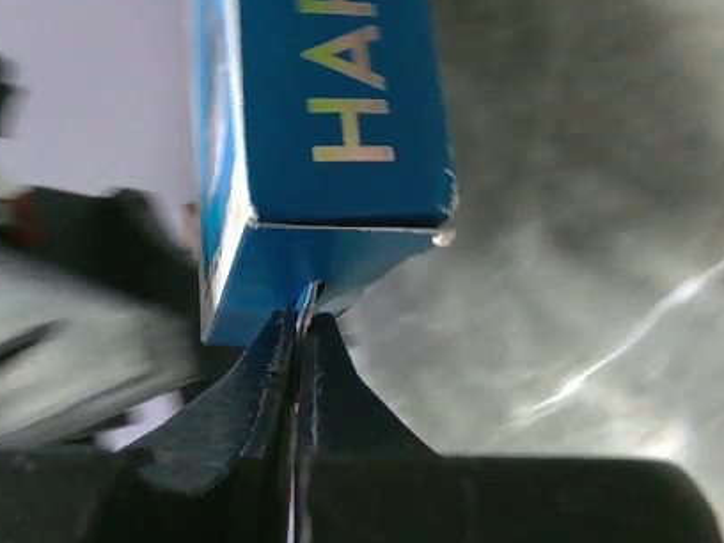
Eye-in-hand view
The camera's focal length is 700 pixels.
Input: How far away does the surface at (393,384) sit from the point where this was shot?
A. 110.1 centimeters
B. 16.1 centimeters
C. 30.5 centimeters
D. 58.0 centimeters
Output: C
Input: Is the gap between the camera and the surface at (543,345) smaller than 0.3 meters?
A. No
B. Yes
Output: B
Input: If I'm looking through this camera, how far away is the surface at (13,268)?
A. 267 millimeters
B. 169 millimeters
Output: B
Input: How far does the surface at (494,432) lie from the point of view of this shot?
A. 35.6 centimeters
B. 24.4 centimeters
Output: B
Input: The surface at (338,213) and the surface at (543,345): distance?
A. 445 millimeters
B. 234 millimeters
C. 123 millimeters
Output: C
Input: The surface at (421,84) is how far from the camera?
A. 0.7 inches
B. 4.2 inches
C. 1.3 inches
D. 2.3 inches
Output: B
